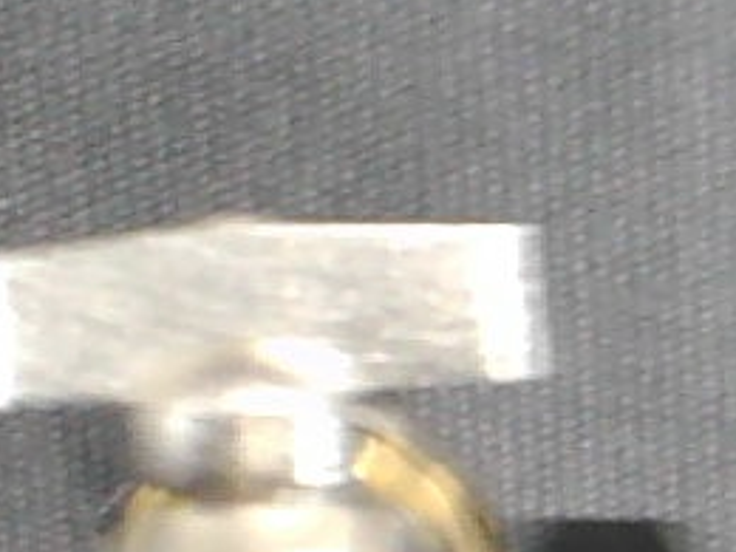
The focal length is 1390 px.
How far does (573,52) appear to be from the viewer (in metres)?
0.158

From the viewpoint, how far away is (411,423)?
131 millimetres

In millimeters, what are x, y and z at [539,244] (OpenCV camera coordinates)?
(19, -4, 162)

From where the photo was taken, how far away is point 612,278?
0.163 meters

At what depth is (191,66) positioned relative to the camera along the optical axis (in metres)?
0.153

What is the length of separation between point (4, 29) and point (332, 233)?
0.187 ft

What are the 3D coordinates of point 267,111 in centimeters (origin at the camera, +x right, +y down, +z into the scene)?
(-1.1, -1.8, 15.5)

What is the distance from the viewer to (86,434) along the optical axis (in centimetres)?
15.7

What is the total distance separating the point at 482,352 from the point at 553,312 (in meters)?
0.048

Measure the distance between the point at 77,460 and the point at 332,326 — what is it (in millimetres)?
56

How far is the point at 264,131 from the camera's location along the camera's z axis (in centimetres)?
15.6

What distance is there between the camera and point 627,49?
15.8cm

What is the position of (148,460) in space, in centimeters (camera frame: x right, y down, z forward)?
(-1.7, 1.4, 10.8)

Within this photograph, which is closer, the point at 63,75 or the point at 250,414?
the point at 250,414

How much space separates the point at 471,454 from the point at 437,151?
3.5cm

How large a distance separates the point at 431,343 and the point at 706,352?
0.060 meters

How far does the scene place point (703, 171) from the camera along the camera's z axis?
6.36 inches

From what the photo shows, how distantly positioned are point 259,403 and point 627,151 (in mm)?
69

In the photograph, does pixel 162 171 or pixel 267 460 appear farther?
pixel 162 171

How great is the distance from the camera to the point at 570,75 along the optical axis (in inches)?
6.23

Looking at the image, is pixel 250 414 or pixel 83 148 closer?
pixel 250 414
